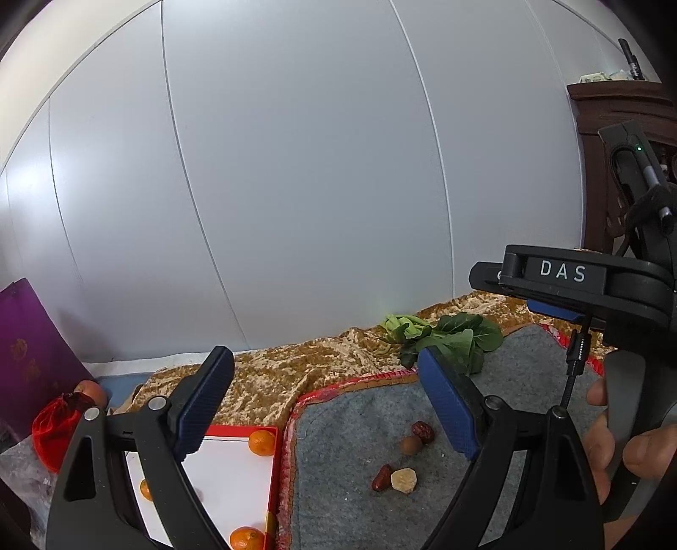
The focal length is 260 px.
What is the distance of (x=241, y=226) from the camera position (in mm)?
384

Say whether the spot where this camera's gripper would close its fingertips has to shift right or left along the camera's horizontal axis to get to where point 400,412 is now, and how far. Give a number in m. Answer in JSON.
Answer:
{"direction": "right", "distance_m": 0.089}

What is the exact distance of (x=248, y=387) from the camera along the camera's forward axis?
1.205ft

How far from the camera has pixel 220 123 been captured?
320mm

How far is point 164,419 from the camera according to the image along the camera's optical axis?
61 millimetres

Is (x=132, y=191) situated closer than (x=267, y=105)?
No

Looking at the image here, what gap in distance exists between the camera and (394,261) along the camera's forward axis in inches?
16.16

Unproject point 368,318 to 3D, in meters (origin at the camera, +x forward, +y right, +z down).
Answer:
(0.451, 0.076, 0.073)

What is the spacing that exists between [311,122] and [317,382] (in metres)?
0.37

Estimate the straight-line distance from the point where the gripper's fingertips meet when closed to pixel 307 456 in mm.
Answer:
202

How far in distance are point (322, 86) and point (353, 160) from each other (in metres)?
0.12

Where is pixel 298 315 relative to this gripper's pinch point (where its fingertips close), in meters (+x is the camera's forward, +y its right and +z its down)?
(0.315, -0.046, 0.032)

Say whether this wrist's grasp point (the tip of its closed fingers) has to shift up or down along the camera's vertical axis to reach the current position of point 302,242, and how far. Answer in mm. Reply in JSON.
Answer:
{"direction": "up", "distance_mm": 88}

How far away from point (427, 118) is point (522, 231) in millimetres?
277

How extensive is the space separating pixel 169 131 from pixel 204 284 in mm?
272

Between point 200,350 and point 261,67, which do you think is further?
point 200,350

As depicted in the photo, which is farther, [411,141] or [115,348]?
[115,348]

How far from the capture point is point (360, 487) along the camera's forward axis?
0.663ft

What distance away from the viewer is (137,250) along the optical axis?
0.39 metres

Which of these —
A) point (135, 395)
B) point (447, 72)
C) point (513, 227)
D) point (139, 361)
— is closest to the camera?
point (447, 72)

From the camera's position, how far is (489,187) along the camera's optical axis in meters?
0.36

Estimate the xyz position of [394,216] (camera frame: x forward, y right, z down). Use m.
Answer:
(0.382, 0.106, -0.093)

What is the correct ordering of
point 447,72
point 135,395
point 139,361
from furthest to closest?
point 139,361, point 135,395, point 447,72

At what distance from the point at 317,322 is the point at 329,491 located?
0.942 ft

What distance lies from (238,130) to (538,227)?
0.57 metres

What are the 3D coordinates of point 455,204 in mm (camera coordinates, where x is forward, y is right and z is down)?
(374, 209, -117)

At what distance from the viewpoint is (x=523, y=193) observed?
360 mm
